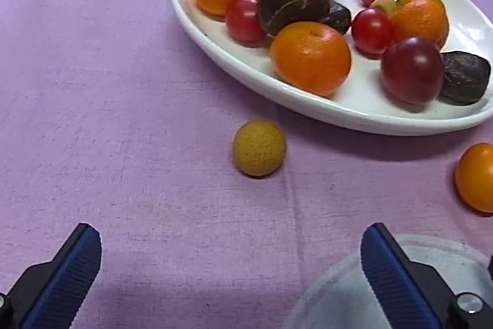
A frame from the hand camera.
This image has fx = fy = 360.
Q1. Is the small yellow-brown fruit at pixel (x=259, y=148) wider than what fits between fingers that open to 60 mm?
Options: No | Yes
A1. No

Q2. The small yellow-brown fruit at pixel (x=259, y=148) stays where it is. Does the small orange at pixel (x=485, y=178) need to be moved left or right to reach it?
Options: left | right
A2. left

